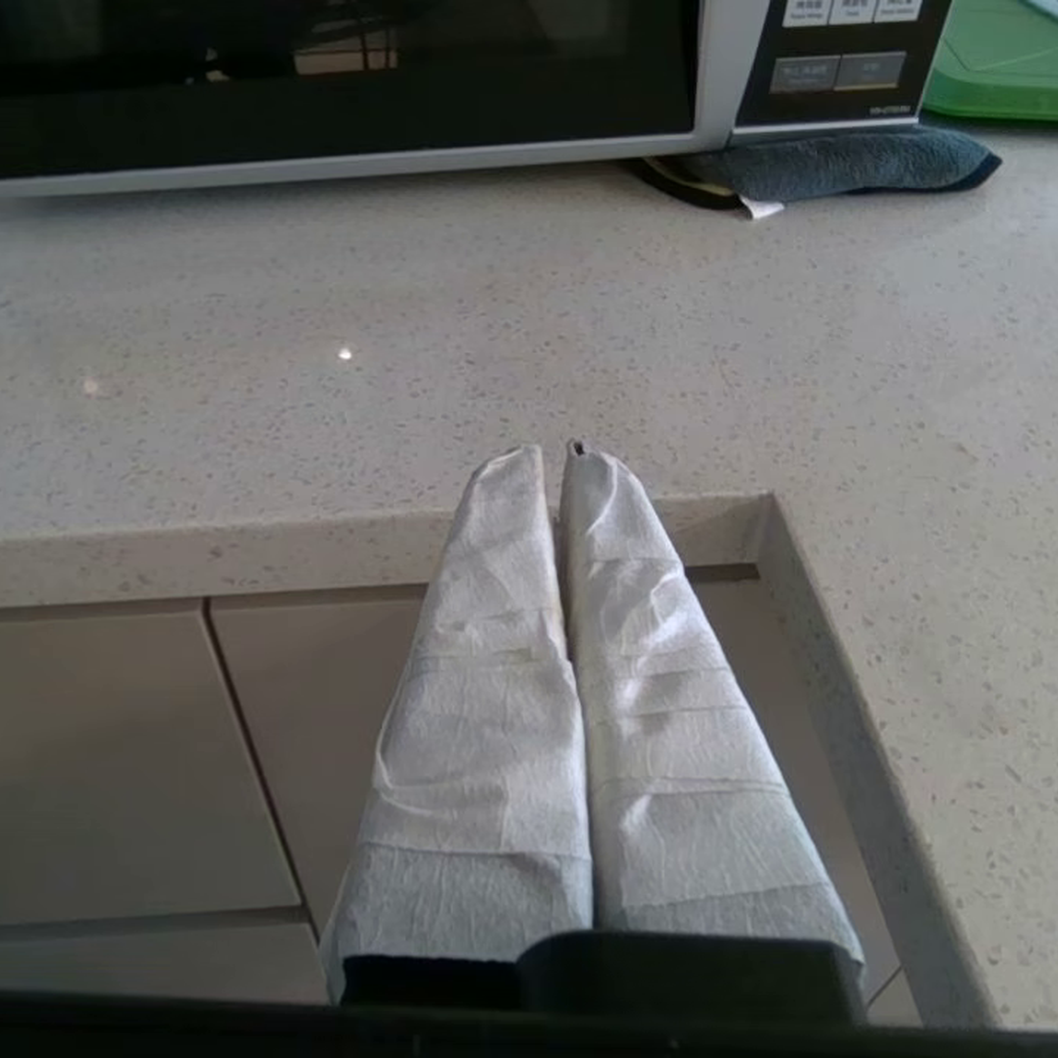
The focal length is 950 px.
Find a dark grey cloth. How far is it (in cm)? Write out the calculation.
Position in the image: (886, 159)
Edges: (695, 175), (994, 154)
Size in the image = √((994 - 695)² + (175 - 154)²) = 300 px
True size ≈ 15.5 cm
Depth = focal length × true size / size in the image = 950 × 15.5 / 300 = 49.1 cm
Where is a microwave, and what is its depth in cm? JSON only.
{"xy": [103, 93], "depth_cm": 43.3}
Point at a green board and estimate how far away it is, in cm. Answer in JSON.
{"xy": [1023, 68], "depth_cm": 53.2}
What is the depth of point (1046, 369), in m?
0.38
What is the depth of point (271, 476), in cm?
35.0
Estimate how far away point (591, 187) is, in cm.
49.0
